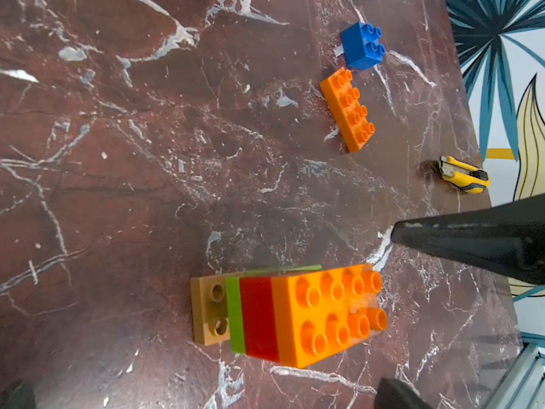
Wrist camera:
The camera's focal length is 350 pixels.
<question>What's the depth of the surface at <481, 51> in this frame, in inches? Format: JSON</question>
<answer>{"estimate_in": 25.9}</answer>
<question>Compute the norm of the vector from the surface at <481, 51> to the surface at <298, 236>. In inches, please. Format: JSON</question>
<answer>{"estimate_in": 22.6}</answer>
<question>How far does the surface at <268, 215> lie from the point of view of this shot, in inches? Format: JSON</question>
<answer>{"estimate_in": 9.4}</answer>
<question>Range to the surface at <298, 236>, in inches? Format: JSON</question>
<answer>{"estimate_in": 10.1}</answer>
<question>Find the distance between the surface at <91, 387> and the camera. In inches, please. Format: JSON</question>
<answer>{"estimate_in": 5.5}</answer>
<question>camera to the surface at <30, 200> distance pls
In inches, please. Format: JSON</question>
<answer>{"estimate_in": 5.1}</answer>
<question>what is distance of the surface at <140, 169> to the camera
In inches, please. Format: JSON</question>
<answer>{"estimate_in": 6.7}</answer>
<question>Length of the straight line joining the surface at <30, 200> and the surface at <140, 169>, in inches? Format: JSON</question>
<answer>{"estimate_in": 2.1}</answer>
